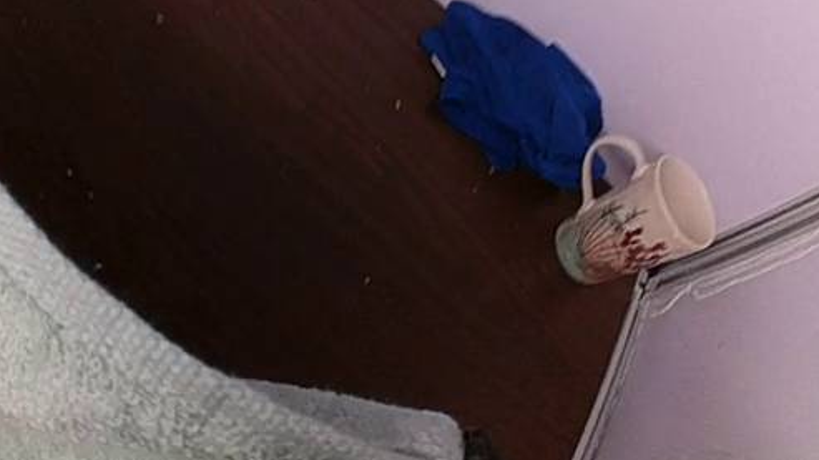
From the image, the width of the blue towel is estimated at 12.7 cm.
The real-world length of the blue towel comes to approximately 20.2 cm.
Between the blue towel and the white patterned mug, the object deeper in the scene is the blue towel.
